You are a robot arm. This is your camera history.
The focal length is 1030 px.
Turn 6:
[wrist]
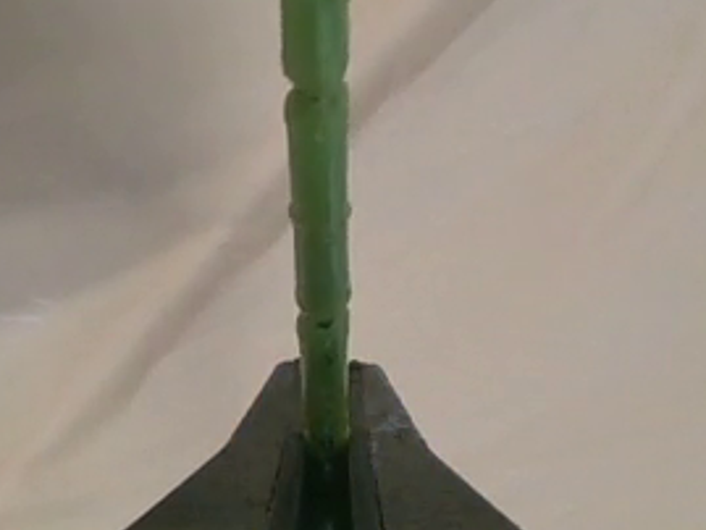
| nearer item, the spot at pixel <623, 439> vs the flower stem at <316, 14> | the flower stem at <316, 14> |
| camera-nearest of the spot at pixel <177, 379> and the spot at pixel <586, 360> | the spot at pixel <177, 379> |
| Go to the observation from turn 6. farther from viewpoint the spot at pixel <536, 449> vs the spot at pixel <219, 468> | the spot at pixel <536, 449> |
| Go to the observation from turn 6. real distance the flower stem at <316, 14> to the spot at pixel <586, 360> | 16.6 cm |
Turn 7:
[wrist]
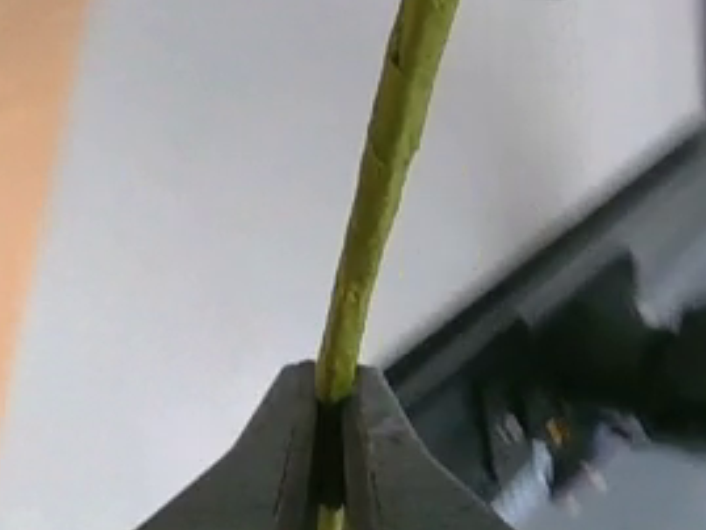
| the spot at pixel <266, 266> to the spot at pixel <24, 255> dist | 11.9 cm |
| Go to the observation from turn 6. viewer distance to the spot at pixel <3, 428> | 18.3 cm |
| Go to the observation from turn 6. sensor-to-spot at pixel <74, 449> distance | 19.5 cm |
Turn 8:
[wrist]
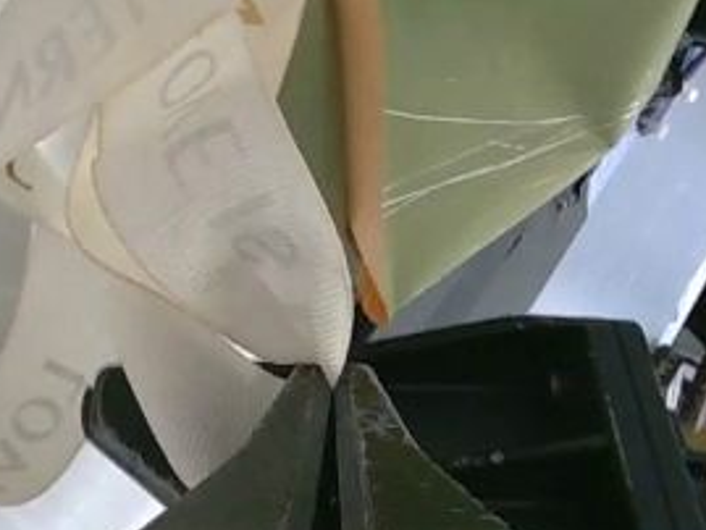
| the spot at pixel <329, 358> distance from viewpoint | 13.8 cm |
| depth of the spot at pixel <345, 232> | 21.6 cm |
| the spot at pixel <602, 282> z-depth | 61.7 cm |
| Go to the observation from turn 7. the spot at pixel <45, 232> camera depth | 35.1 cm |
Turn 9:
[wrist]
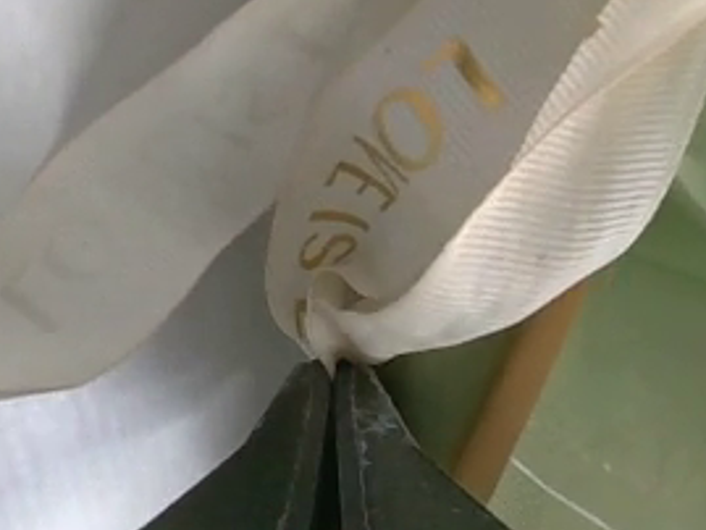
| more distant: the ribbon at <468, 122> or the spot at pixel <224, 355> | the spot at pixel <224, 355> |
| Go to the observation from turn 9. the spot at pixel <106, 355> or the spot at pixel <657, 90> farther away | the spot at pixel <106, 355> |
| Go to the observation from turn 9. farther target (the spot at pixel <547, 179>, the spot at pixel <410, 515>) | the spot at pixel <547, 179> |
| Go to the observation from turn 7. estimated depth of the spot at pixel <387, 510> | 9.1 cm |
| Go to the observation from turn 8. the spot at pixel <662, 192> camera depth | 66.2 cm |
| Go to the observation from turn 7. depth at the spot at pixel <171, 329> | 40.2 cm |
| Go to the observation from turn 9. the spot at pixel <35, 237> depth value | 13.5 cm |
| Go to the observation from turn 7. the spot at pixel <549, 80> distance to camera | 60.7 cm |
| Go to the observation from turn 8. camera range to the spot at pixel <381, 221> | 21.6 cm |
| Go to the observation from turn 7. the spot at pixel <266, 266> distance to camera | 43.9 cm |
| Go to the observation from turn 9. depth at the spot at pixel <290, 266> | 13.8 cm |
